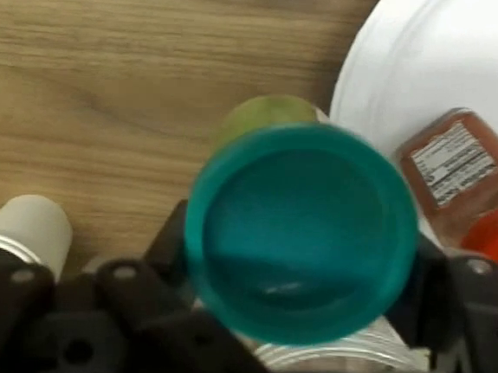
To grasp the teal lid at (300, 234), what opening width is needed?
approx. 2.1 in

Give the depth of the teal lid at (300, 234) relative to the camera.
approx. 5.8 in

